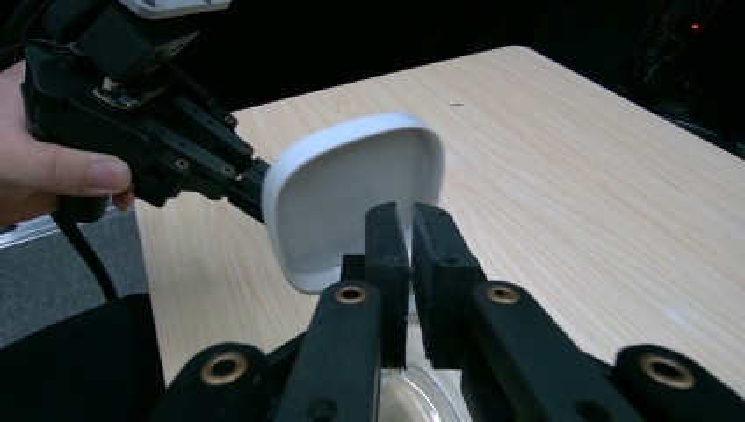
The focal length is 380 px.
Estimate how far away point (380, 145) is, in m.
0.141
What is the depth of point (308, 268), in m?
0.164
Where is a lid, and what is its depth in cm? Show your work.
Location: (366, 162)
Edge pixels: (270, 235), (442, 152)
Span in the image = sqrt((442 - 270)^2 + (235 - 152)^2) = 191 px
Real span ≈ 7.3 cm
Depth = focal length * real span / span in the image = 380 * 7.3 / 191 = 14.5 cm
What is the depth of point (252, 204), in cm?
20.5
